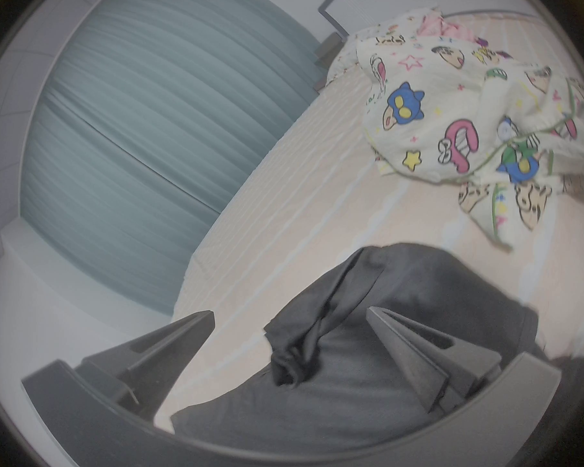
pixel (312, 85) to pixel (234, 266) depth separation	27.1 inches
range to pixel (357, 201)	8.7 inches
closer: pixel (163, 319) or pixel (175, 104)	pixel (175, 104)
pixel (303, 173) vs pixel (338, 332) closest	pixel (338, 332)
